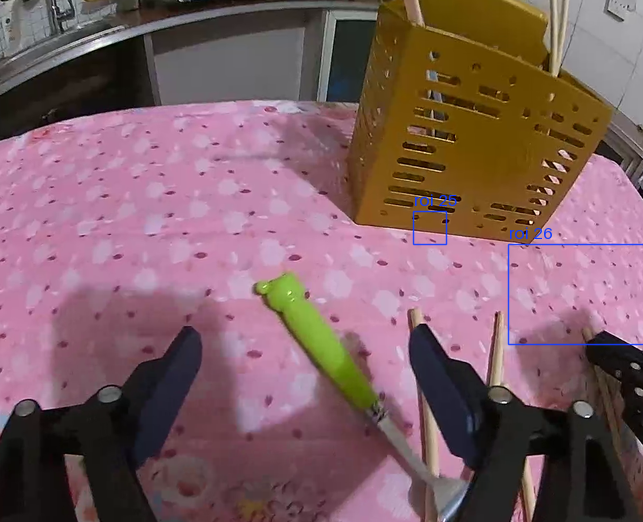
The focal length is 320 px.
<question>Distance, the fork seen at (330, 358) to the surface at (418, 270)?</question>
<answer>About 3.2 inches apart.</answer>
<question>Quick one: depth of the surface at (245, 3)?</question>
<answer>26.2 inches.</answer>
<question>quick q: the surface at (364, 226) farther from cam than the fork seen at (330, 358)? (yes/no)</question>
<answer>yes</answer>
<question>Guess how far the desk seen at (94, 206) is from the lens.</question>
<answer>Close to 7.3 inches.</answer>
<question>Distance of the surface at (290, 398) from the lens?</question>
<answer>Looks like 5.4 inches.</answer>
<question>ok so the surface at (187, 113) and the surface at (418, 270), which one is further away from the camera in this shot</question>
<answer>The surface at (187, 113) is further.</answer>
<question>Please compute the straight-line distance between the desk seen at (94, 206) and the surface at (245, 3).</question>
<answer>Around 32.8 inches, point to point.</answer>
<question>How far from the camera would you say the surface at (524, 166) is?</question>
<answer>Depth: 6.5 inches.</answer>
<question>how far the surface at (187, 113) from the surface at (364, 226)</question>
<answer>It comes to 7.9 inches.</answer>
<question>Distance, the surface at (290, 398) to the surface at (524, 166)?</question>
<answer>7.3 inches or so.</answer>
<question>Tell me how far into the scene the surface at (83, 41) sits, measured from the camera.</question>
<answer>About 18.4 inches from the camera.</answer>
